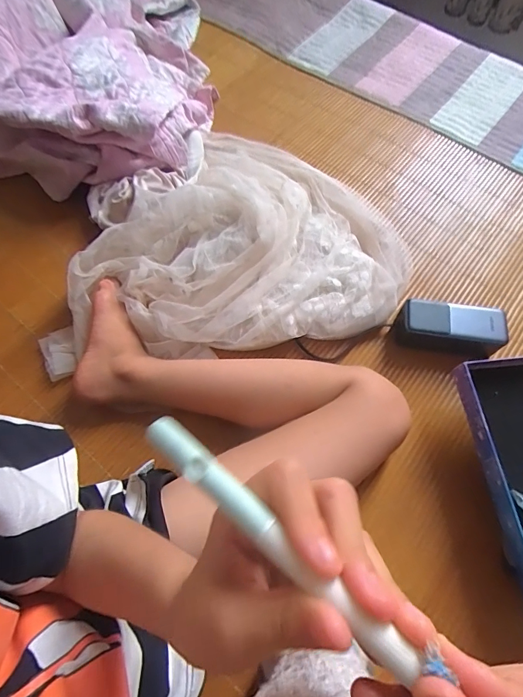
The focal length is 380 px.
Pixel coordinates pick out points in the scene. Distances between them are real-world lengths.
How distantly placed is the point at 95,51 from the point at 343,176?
0.502m

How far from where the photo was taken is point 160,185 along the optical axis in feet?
2.015

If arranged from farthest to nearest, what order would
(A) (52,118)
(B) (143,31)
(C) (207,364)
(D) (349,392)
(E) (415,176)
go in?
1. (B) (143,31)
2. (E) (415,176)
3. (A) (52,118)
4. (C) (207,364)
5. (D) (349,392)

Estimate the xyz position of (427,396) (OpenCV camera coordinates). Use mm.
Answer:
(224, 65, 513)

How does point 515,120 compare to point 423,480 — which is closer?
point 423,480

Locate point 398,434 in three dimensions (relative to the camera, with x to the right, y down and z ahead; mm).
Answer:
(153, 96, 425)

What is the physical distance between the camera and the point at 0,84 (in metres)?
0.660

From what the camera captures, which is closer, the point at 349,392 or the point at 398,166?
the point at 349,392

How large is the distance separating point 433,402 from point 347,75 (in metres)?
0.672

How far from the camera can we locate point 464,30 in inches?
47.94

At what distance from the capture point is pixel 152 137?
590 mm

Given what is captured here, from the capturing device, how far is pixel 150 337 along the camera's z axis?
0.524 metres

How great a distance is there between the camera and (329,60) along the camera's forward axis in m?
0.859

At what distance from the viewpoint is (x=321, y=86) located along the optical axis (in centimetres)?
77.9

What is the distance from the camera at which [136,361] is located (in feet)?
1.583

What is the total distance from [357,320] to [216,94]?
60.5cm

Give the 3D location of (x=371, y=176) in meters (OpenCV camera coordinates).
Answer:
(0.194, -0.305, 0.672)

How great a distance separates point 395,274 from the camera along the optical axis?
0.539 metres

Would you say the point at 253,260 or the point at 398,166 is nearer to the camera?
the point at 253,260

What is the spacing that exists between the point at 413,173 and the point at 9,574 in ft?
2.501

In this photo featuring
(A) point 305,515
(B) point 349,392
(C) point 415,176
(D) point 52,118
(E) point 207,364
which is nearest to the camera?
(A) point 305,515

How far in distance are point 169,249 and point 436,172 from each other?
1.624 feet

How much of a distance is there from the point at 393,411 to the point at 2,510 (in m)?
0.363
